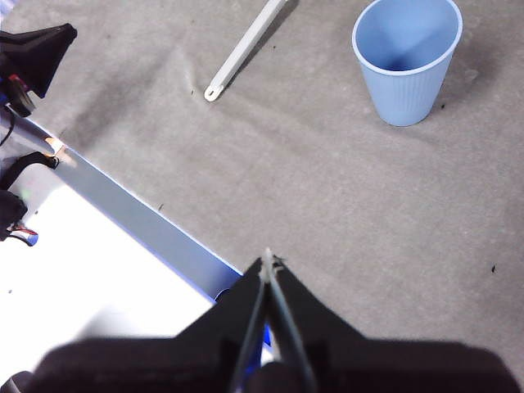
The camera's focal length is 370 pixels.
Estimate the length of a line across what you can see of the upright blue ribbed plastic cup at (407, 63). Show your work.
True size ≈ 6.8 cm
Opposite edges: (359, 63), (449, 63)
Apparent size = 449 - 359 = 90 px
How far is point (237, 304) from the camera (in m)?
0.094
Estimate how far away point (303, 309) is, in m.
0.093
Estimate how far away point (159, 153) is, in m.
0.473
